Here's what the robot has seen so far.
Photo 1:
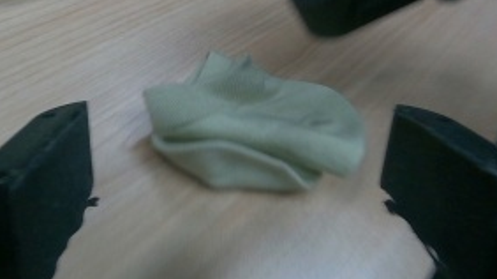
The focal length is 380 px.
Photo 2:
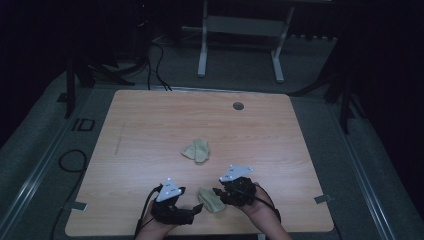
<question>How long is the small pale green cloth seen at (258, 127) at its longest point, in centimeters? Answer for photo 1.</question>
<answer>9.6</answer>
